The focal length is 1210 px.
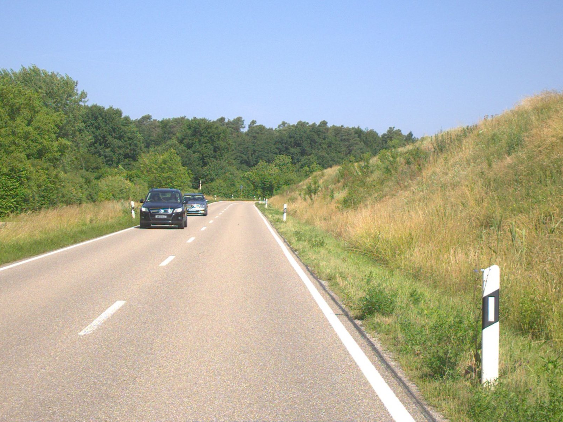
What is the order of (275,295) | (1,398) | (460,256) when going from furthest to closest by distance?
(460,256) → (275,295) → (1,398)

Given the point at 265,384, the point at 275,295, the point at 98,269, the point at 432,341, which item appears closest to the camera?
the point at 265,384

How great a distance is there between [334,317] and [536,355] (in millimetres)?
3894

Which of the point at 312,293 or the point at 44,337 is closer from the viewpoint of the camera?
the point at 44,337

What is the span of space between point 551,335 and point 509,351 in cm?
239

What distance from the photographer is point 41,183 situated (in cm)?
7445

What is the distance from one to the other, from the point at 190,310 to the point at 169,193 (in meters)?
36.7

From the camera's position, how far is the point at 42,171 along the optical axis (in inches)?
2937

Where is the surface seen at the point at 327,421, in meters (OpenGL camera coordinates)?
(0.30, -1.39, -8.03)

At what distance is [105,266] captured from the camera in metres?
23.1

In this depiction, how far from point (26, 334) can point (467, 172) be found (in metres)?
27.3

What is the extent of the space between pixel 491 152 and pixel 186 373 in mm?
30042

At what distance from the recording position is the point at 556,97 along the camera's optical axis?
40.4 meters

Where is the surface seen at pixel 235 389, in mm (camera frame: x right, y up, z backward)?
(-355, -1368, -9320)

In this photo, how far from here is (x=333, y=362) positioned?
35.3ft

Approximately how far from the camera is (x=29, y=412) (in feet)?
26.7

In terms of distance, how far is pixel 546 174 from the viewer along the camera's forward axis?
2916 centimetres

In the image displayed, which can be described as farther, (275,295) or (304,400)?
(275,295)

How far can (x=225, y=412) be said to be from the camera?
8.26m

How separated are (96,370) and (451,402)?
3.14 meters

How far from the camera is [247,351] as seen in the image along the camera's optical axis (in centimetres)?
1144

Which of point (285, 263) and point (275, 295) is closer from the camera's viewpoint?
point (275, 295)

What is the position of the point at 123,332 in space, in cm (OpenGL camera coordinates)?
(-166, -128, -1268)
